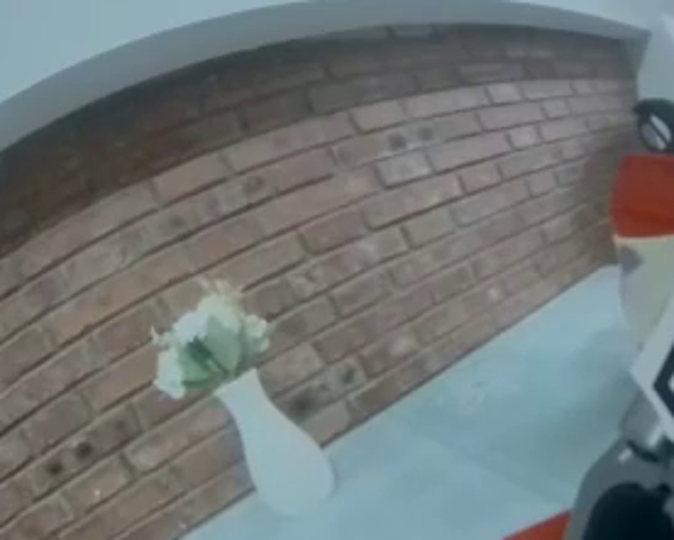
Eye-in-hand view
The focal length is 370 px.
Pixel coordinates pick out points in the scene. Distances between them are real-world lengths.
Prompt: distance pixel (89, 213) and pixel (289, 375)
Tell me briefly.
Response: Roughly 40.4 cm in a straight line.

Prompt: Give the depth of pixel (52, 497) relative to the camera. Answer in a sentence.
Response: I'd estimate 43.2 cm.

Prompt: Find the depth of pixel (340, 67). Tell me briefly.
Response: Close to 70.5 cm.

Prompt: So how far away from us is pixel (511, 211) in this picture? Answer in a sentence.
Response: The depth is 78.9 cm.

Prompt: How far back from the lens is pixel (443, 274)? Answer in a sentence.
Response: It's 70.5 cm away.

